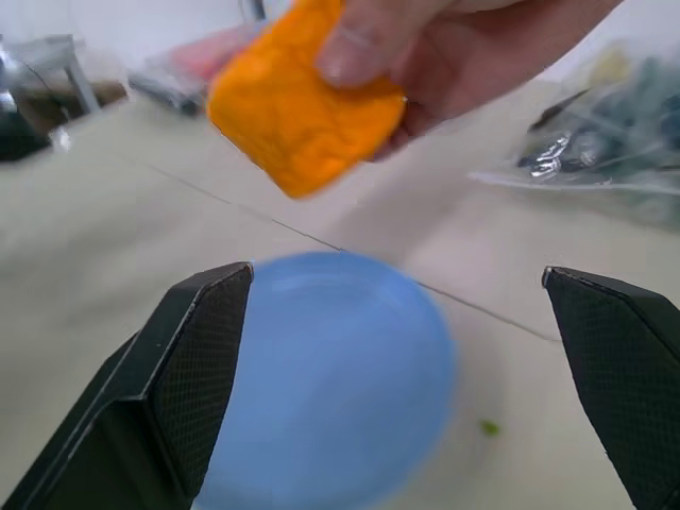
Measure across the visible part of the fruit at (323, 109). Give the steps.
Physical size: about 5.8 cm
Edge pixels: (256, 38), (367, 156)
Apparent size = sqrt((367 - 256)^2 + (156 - 38)^2) = 162 px
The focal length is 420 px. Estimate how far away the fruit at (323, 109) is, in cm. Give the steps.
Depth = focal length * physical size / apparent size = 420 * 5.8 / 162 = 15.0 cm
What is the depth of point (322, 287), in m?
0.353
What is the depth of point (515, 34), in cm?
15.0
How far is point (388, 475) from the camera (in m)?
0.223
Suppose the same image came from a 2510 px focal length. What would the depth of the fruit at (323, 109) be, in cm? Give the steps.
Depth = focal length * physical size / apparent size = 2510 * 5.8 / 162 = 89.9 cm
